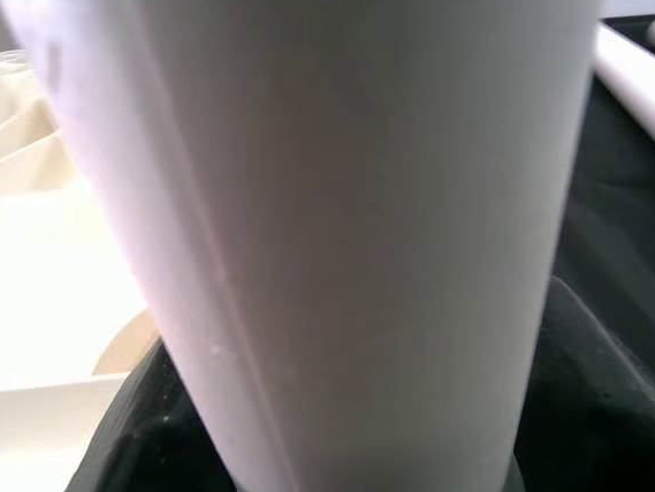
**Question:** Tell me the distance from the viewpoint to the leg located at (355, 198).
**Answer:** Around 1.8 in.

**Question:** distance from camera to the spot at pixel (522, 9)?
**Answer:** Around 1.6 in.

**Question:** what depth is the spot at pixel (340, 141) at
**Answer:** Around 1.7 in.

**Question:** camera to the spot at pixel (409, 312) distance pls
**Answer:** Around 2.1 in.

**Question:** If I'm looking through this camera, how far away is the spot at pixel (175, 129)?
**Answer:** Around 1.7 in.

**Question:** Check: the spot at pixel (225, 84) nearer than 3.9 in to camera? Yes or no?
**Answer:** Yes.

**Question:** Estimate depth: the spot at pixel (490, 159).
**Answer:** Around 1.8 in.

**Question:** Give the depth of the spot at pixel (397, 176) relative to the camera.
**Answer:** Around 1.8 in.

